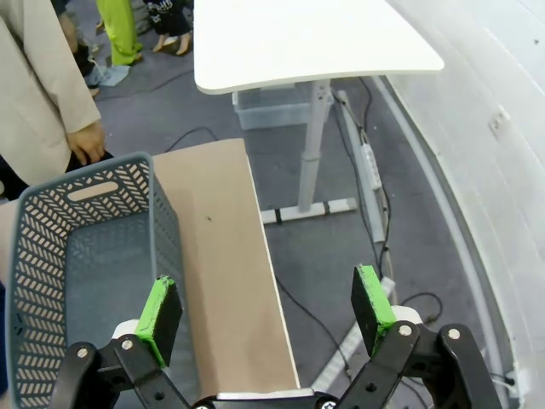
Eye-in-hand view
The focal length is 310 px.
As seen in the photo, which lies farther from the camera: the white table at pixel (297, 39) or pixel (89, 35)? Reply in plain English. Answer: Of the white table at pixel (297, 39) and pixel (89, 35), the camera is farther from pixel (89, 35).
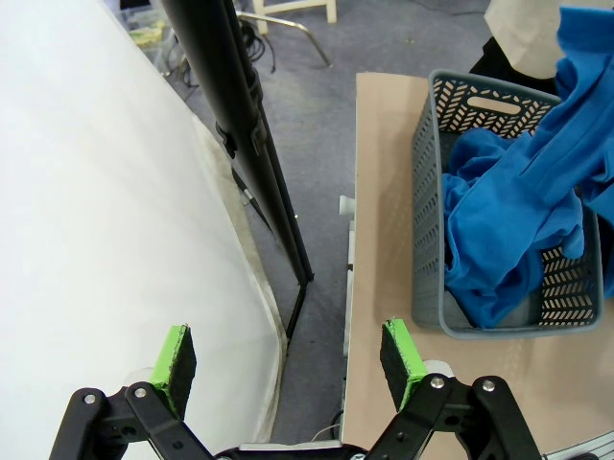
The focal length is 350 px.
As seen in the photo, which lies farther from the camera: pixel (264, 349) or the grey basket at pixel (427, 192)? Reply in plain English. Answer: Of pixel (264, 349) and the grey basket at pixel (427, 192), the camera is farther from pixel (264, 349).
